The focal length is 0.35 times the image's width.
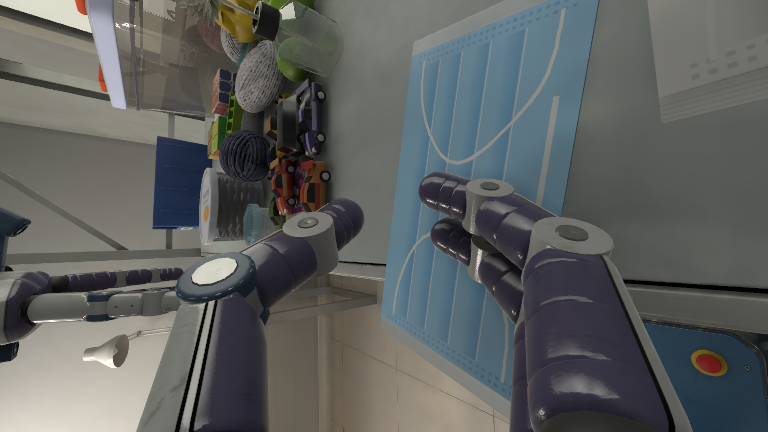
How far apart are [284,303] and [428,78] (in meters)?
2.15

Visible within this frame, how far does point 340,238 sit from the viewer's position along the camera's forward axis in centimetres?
11.1

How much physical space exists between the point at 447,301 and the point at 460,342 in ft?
0.07

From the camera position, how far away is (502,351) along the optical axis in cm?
13.5

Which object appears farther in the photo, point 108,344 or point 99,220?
point 99,220

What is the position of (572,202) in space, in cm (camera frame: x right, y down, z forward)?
(7.6, -0.5, 11.6)

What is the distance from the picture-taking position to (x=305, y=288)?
217.7cm

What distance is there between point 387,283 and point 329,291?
212.9cm

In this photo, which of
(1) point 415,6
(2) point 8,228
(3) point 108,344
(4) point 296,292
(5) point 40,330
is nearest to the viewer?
(1) point 415,6

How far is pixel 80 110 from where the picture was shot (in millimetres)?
1243

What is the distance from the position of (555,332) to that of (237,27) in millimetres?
451

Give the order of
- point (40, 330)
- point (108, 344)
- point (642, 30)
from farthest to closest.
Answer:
1. point (40, 330)
2. point (108, 344)
3. point (642, 30)

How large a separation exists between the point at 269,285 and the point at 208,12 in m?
0.25

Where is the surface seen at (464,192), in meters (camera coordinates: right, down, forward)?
(0.029, -0.008, 0.104)

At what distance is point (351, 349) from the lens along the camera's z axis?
2.02 metres

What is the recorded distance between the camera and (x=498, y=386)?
13.6 cm

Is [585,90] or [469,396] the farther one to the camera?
[469,396]

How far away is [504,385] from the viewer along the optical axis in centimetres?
13.4

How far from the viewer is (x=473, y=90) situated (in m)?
0.15

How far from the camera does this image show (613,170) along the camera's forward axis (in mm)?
106

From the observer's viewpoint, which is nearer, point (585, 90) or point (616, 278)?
point (616, 278)

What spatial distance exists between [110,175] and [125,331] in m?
0.84

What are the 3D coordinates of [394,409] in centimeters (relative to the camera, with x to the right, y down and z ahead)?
(6.0, 111.4, 165.7)
